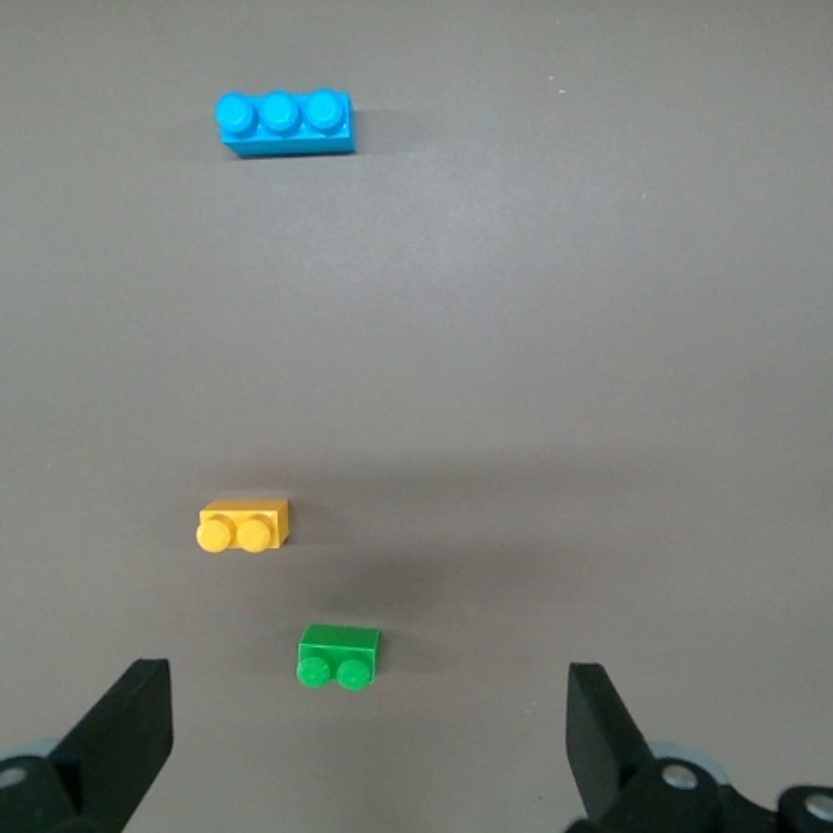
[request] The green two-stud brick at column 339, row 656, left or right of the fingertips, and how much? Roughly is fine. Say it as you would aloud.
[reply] Two inches left.
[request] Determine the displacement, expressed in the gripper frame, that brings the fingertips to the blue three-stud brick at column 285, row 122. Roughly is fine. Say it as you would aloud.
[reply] Three inches left, ten inches up and thirteen inches forward.
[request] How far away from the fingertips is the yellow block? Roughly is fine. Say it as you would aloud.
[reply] Fifteen inches.
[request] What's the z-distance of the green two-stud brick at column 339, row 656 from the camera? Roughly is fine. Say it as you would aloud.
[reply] Twenty-one inches.
